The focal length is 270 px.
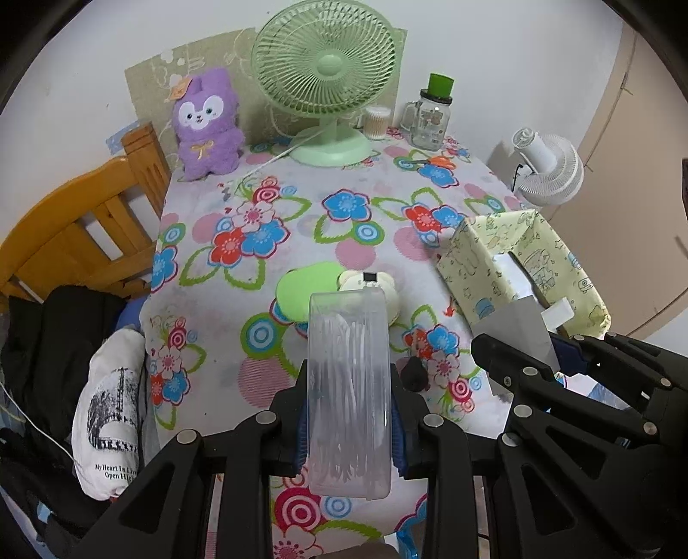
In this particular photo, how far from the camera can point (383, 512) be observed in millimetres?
200

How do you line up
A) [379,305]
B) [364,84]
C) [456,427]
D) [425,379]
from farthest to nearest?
[364,84]
[425,379]
[379,305]
[456,427]

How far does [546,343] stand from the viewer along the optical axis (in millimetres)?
110

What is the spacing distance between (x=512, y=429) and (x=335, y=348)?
69 millimetres

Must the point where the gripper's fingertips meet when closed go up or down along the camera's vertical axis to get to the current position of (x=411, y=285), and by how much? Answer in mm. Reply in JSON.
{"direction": "up", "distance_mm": 54}

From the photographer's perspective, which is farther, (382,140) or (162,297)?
(382,140)

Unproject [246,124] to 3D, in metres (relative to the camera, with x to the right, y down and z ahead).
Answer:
(-0.222, -0.390, 0.461)

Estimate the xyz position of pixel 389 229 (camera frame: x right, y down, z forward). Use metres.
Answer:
(0.063, -0.105, 0.379)

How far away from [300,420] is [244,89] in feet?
1.960

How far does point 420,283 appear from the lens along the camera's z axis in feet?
1.100

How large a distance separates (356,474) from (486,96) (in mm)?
927

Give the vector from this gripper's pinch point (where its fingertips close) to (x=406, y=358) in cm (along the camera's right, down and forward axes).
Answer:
(6.7, 3.0, 15.4)

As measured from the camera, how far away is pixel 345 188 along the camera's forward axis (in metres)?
0.422

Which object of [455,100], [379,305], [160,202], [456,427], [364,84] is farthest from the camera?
[455,100]

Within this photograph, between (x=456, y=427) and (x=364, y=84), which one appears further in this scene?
(x=364, y=84)

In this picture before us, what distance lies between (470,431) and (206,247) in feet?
1.395

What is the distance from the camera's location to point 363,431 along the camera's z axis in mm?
85

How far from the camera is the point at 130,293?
64.4 cm

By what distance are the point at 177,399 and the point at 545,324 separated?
1.479 ft

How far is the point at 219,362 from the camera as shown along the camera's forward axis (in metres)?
0.269

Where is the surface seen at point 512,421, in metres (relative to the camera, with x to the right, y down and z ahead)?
(0.055, 0.040, 0.068)

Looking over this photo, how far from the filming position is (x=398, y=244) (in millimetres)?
366

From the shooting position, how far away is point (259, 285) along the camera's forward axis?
320mm

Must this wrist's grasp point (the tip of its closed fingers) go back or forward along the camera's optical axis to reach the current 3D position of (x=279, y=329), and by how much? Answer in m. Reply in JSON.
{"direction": "forward", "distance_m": 0.162}

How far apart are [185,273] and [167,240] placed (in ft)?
0.309

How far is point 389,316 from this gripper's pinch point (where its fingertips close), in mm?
176

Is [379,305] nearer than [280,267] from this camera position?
Yes
